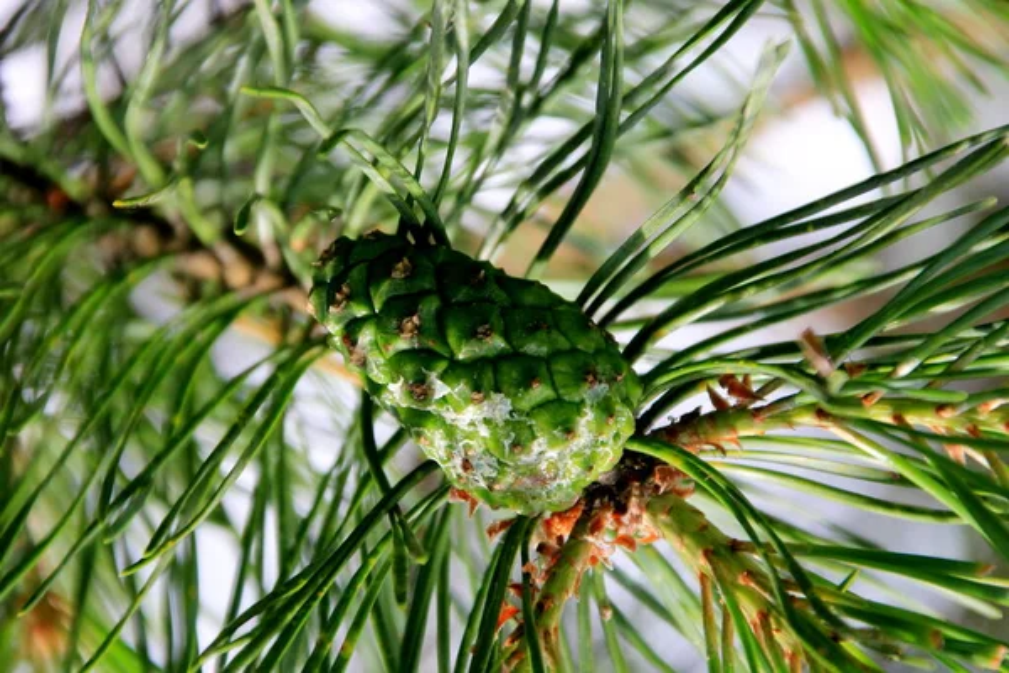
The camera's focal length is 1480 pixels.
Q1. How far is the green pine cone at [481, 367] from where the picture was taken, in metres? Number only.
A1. 0.159

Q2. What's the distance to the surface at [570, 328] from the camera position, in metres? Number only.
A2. 0.163

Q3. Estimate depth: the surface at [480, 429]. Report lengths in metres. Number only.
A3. 0.160

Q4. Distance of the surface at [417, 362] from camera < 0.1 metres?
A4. no

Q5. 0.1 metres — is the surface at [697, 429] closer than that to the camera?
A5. no

